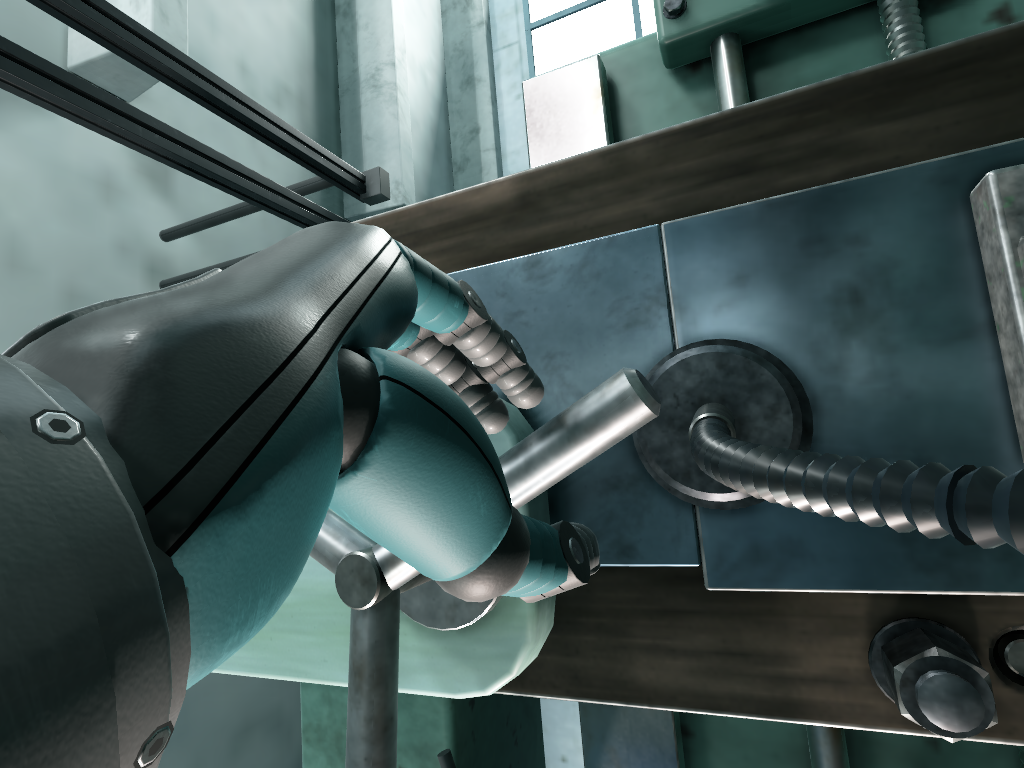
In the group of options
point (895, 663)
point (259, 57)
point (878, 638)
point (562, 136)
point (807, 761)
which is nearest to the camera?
point (895, 663)

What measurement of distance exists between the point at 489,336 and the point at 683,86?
521mm

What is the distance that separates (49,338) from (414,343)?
0.416ft

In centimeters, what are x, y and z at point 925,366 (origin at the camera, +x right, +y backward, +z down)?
(19.1, -25.5, -0.8)

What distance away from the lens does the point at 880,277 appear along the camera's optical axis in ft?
0.870

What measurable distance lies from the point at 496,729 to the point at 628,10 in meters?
3.971

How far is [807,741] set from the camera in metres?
0.478

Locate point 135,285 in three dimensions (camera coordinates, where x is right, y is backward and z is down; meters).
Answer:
(-1.142, -1.676, -0.299)

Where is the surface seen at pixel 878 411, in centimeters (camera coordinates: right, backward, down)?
(17.3, -26.1, 1.3)

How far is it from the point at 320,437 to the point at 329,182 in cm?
130.6

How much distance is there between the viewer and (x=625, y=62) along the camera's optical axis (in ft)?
1.967

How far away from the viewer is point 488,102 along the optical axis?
12.308 ft

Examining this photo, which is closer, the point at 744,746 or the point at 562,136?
the point at 744,746

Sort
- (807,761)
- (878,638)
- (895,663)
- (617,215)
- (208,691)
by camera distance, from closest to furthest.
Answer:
(895,663), (878,638), (617,215), (807,761), (208,691)

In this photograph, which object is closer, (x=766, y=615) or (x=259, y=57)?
(x=766, y=615)

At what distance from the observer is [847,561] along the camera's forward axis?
10.25 inches

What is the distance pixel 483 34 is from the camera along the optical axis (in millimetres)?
3817

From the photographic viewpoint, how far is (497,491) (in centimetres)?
10.6

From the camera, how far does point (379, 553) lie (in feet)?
0.766

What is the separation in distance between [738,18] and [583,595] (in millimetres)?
526

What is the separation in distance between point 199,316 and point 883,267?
297mm

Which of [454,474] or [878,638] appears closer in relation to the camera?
[454,474]

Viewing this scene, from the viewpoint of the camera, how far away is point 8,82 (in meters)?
0.679
